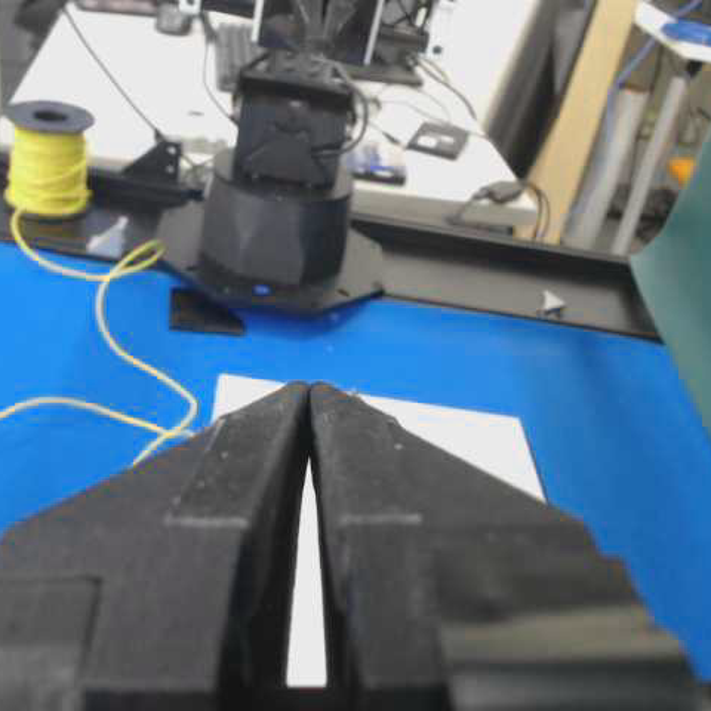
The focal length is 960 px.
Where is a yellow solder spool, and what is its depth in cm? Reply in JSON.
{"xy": [49, 156], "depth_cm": 81.6}
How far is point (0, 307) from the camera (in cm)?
70.2
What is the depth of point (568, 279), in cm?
87.5
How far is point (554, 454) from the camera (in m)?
0.638
